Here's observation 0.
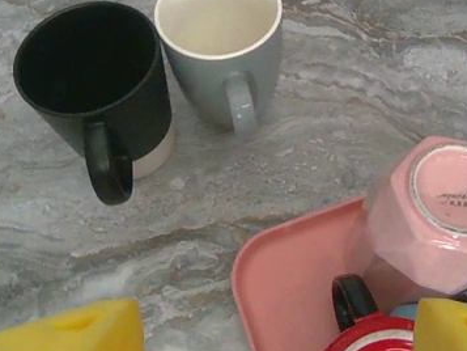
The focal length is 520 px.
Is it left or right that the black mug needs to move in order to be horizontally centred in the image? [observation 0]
right
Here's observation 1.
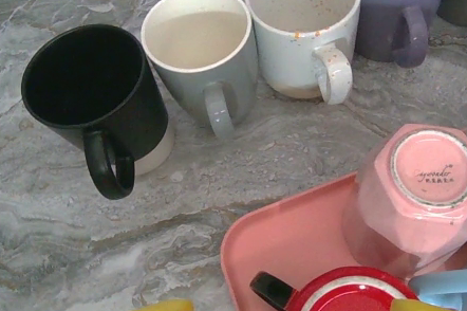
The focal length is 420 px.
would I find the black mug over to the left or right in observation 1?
left
